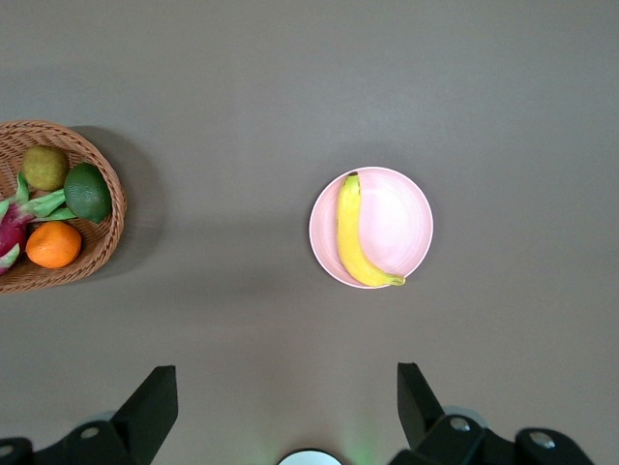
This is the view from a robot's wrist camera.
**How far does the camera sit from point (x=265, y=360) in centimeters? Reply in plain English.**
That's 67.2 cm.

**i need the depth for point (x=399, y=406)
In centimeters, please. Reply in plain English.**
14.3 cm.

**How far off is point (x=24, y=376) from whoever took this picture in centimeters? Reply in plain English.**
68.1 cm.

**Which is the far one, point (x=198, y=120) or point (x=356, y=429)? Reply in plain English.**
Point (x=356, y=429) is deeper.

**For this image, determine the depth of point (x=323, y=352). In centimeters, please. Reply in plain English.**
It's 66.8 cm away.

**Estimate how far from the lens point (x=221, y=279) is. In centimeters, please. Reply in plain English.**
The depth is 64.3 cm.

